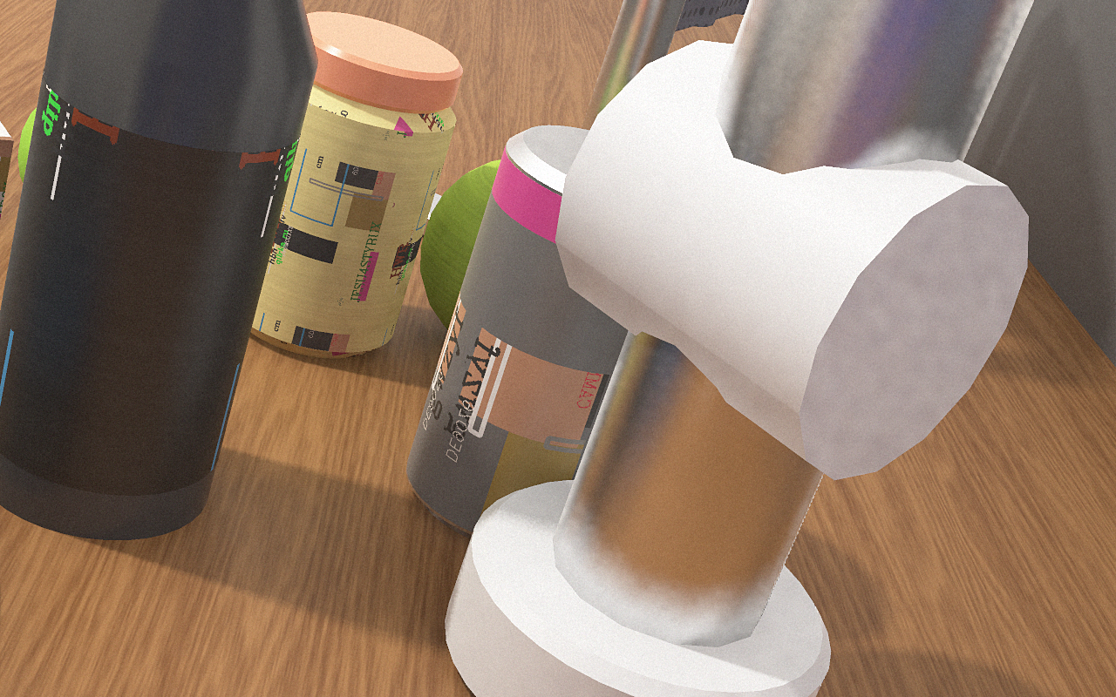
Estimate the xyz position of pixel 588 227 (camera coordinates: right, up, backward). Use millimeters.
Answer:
(8, 30, -391)

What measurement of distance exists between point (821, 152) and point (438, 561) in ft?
0.616

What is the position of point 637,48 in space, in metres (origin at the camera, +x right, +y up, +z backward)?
(0.033, 0.124, -0.644)

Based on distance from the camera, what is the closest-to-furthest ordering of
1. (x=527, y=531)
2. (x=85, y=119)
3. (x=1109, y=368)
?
1. (x=85, y=119)
2. (x=527, y=531)
3. (x=1109, y=368)

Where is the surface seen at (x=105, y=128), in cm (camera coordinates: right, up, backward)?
(-11.1, 5.4, -38.2)

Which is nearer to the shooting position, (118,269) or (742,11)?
(118,269)

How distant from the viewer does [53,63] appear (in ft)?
1.276

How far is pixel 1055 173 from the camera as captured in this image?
99.0cm

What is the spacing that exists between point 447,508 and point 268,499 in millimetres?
55

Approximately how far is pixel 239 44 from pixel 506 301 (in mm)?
117

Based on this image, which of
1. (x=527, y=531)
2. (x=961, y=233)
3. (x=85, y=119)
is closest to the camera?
(x=961, y=233)

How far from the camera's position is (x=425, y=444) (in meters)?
0.492

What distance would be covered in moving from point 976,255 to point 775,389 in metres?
0.059

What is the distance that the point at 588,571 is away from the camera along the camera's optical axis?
1.345 ft

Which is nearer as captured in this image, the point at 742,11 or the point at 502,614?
the point at 502,614

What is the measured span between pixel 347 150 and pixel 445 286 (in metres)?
0.076

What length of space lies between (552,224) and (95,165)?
12.8 cm

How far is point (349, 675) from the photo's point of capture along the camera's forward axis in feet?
1.348

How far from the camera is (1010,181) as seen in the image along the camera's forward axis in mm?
1056

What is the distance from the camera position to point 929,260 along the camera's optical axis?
353mm

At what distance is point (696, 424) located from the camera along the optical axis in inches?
15.09

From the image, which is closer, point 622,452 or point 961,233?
point 961,233

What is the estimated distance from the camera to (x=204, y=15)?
376 mm
